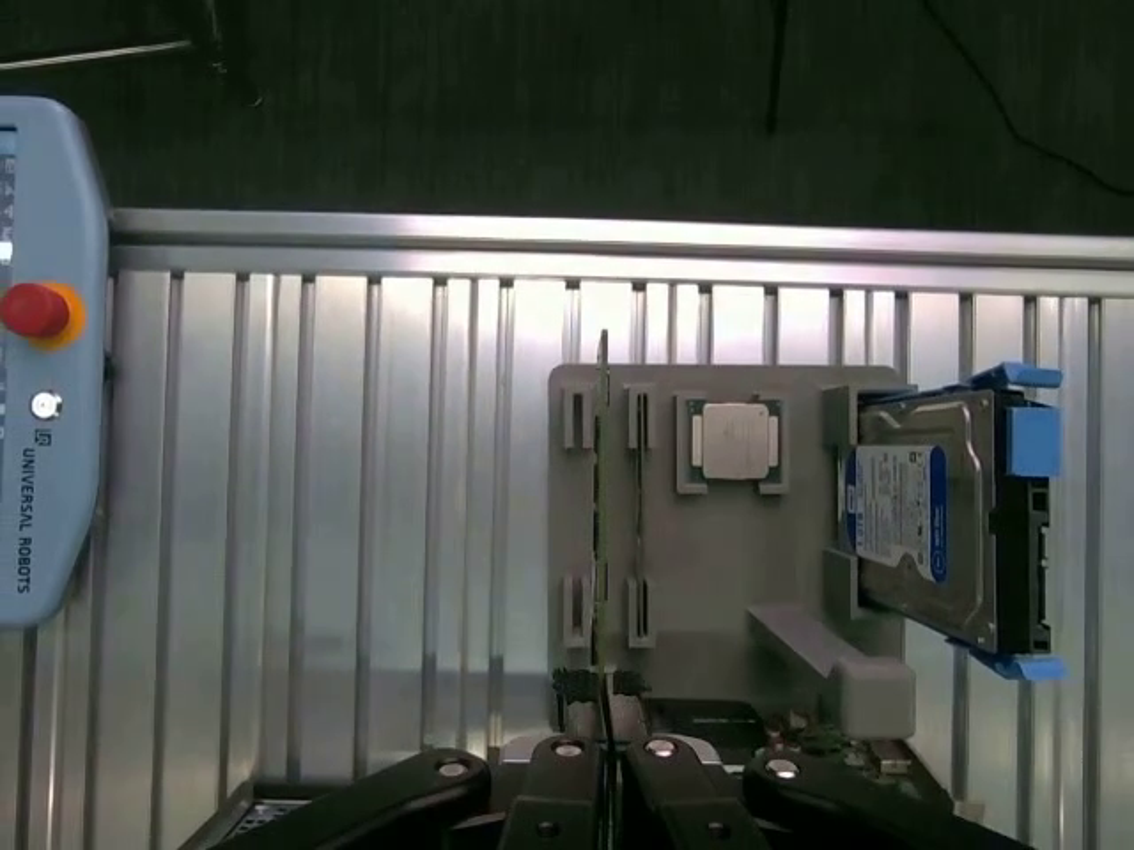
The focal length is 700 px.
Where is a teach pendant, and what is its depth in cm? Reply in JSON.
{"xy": [45, 355], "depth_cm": 38.1}
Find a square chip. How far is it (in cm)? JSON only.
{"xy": [730, 441], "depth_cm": 39.7}
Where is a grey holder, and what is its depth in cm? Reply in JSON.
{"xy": [780, 587], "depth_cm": 40.8}
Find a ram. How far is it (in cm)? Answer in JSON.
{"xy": [603, 461], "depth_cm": 39.8}
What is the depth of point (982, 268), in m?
0.42
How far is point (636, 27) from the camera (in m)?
1.29
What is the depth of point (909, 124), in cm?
129.7
